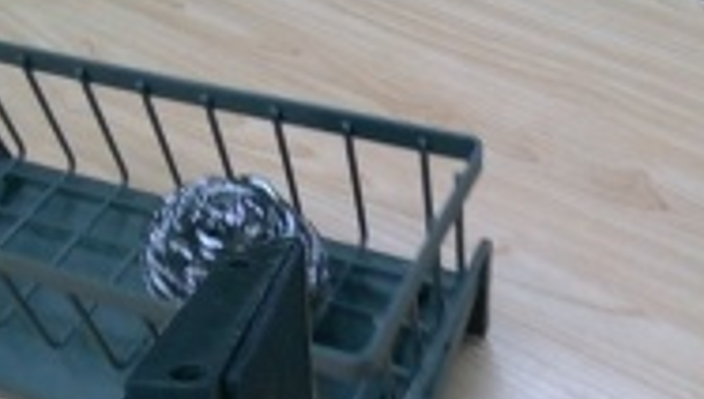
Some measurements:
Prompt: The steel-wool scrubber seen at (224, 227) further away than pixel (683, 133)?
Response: no

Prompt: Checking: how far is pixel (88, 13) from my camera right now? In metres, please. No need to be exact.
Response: 0.55 m

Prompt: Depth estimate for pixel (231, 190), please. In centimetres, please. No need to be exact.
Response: 25 cm

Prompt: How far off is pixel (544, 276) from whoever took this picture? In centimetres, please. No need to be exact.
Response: 34 cm

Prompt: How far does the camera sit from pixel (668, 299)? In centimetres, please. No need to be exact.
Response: 32 cm

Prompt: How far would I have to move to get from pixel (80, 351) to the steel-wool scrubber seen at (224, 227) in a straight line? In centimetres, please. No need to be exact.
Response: 12 cm

